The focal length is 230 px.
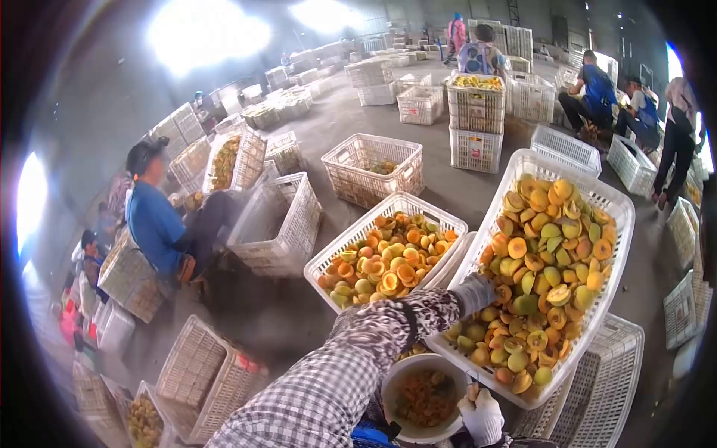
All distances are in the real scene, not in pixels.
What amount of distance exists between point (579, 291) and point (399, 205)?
0.762 meters

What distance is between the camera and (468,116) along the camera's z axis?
43.53 inches

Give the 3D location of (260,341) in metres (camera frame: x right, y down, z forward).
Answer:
(-0.712, 0.727, 1.249)

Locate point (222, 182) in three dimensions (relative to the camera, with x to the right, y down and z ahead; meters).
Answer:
(-1.017, -0.329, 1.337)

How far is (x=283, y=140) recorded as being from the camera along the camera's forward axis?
72.59 inches

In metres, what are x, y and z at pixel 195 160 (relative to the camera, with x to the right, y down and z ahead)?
(-1.801, -0.723, 1.787)

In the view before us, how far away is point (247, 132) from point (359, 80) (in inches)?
67.26

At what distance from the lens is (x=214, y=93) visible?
3.488 m

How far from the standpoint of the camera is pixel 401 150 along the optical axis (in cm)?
129.0

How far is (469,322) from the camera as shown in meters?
0.553

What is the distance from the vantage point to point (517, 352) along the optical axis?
0.373 meters

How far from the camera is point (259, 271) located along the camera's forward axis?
1120 mm

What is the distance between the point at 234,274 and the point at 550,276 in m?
1.416

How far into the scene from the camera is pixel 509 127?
1500 mm

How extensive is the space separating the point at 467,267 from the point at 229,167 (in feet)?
5.072

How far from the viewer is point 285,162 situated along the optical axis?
1665mm

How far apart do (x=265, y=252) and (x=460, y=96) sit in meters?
1.281
